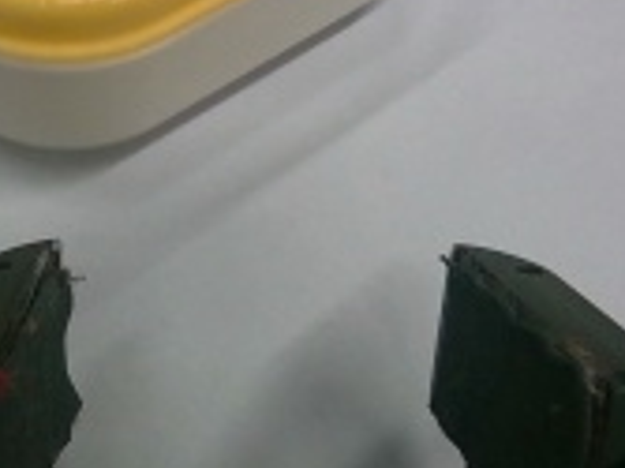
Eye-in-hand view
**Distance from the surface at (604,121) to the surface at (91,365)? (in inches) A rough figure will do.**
Around 4in

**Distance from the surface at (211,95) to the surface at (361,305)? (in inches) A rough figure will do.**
Around 2in

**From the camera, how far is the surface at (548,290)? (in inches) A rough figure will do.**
Around 4in

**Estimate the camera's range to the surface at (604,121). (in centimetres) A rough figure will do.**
Around 16cm

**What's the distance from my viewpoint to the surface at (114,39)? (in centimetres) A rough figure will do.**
Around 10cm

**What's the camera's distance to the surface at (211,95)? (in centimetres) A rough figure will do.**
Around 14cm

